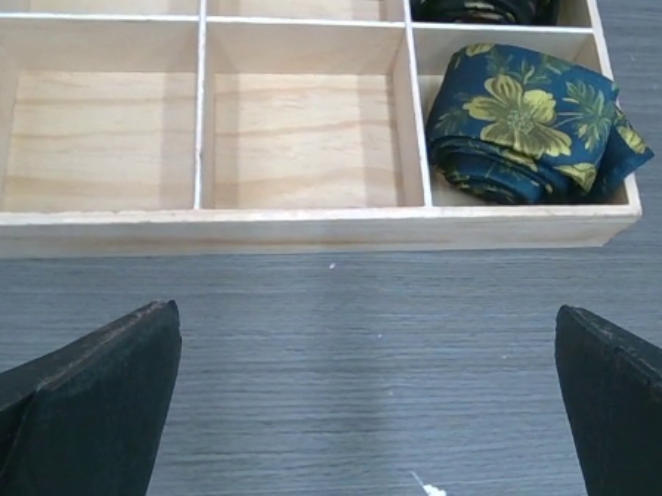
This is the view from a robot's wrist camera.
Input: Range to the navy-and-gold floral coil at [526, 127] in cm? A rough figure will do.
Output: 30 centimeters.
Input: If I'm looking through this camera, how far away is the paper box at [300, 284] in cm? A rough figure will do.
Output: I'd need a view that shows the paper box, and this one doesn't.
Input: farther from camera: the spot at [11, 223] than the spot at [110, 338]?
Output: Yes
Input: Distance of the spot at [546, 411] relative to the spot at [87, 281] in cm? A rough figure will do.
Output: Roughly 25 centimeters in a straight line.
